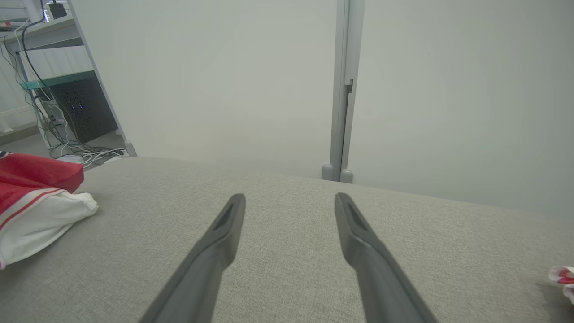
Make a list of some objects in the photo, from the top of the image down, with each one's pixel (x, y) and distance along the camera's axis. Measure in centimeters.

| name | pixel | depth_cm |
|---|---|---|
| white partition panel | [248, 83] | 69.7 |
| white partition panel | [471, 101] | 49.3 |
| black computer tower | [86, 115] | 174.4 |

